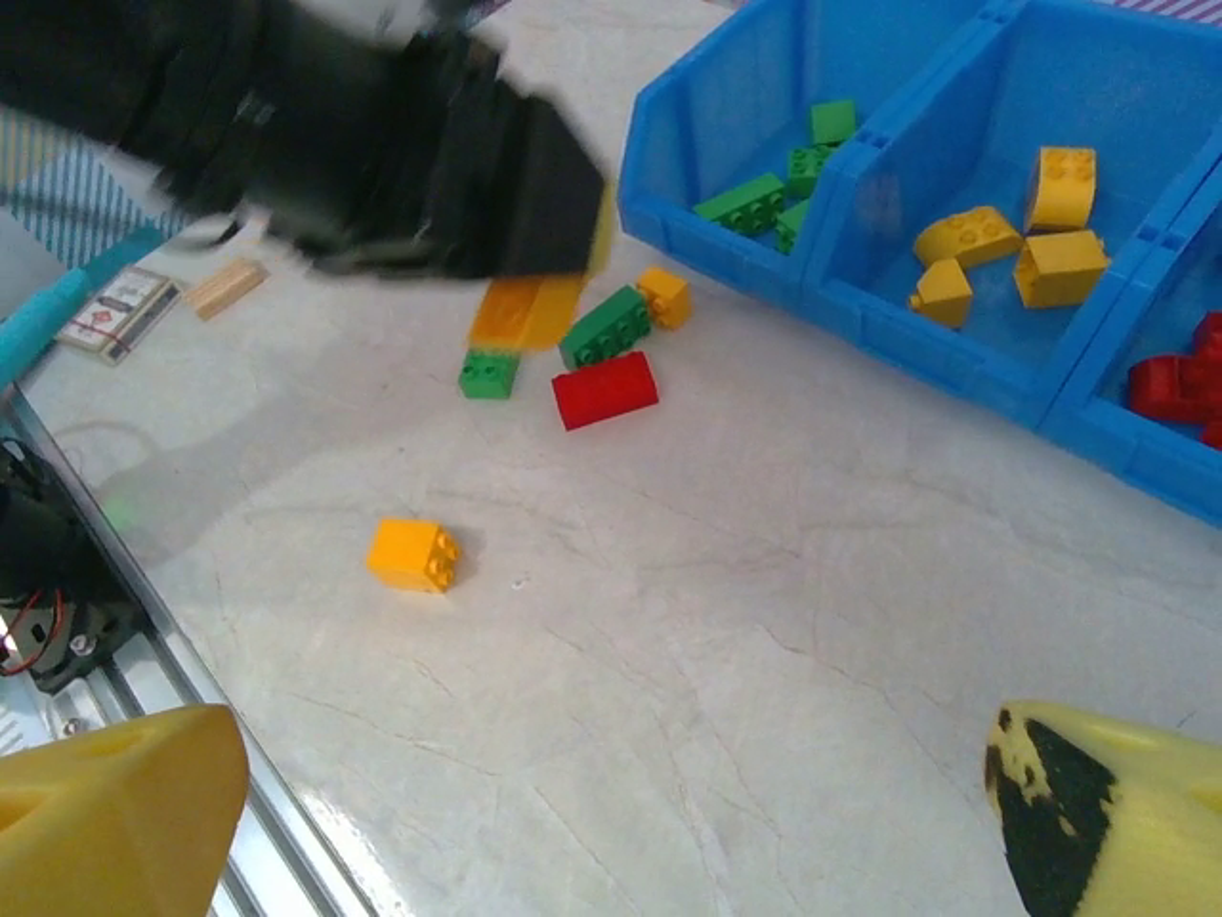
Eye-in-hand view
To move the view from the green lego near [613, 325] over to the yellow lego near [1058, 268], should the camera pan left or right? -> Right.
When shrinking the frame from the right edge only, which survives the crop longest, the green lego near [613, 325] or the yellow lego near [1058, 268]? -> The green lego.
